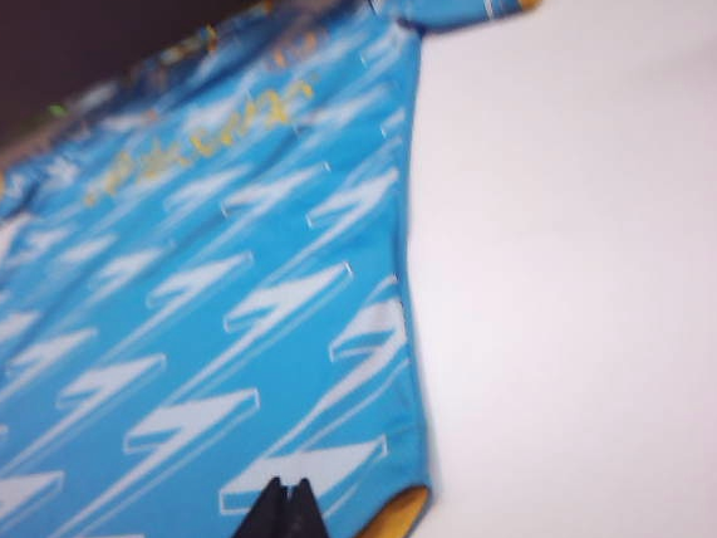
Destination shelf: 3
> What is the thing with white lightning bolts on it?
It is a short-sleeved shirt, like a sports jersey.
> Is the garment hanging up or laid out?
It is laid out on a white surface.
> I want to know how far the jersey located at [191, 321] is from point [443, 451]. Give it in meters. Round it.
~0.21 m
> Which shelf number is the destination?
The destination is shelf 3.
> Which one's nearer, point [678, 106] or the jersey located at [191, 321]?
Point [678, 106]
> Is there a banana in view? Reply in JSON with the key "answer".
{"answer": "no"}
